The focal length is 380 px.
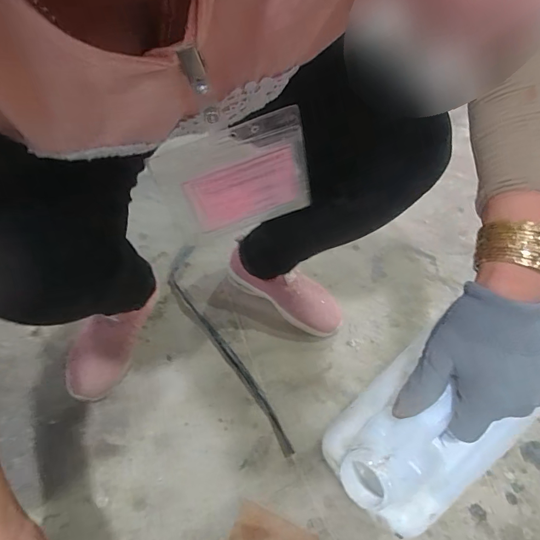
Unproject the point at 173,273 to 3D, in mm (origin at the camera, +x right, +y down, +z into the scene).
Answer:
(-185, 7, 728)

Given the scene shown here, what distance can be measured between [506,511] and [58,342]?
0.717 m

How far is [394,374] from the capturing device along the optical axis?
0.337m

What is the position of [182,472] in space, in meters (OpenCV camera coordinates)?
(-0.118, 0.271, 0.507)

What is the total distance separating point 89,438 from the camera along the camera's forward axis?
525 mm

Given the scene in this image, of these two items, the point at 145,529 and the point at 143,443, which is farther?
the point at 143,443

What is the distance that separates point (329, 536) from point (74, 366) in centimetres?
42.7

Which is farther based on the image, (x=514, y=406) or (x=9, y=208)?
(x=9, y=208)

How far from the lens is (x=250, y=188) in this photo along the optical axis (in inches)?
10.63

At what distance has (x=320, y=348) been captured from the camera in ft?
2.113

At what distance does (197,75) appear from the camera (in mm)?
206

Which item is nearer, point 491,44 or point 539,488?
point 491,44

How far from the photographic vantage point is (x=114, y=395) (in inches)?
22.16

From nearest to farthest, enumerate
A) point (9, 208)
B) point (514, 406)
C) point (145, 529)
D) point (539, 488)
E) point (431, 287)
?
1. point (514, 406)
2. point (9, 208)
3. point (145, 529)
4. point (539, 488)
5. point (431, 287)

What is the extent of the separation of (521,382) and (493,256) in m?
0.086

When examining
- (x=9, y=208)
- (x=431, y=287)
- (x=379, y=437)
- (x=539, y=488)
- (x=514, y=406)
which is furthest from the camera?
(x=431, y=287)

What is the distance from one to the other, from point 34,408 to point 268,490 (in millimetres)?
351

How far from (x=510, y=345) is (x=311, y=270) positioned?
0.534 meters

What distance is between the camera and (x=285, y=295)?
0.651m

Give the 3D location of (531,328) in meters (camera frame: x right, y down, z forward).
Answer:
(0.174, 0.039, 0.252)

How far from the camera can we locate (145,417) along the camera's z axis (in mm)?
555

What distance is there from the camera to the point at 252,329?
66.1cm

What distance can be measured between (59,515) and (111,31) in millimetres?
527
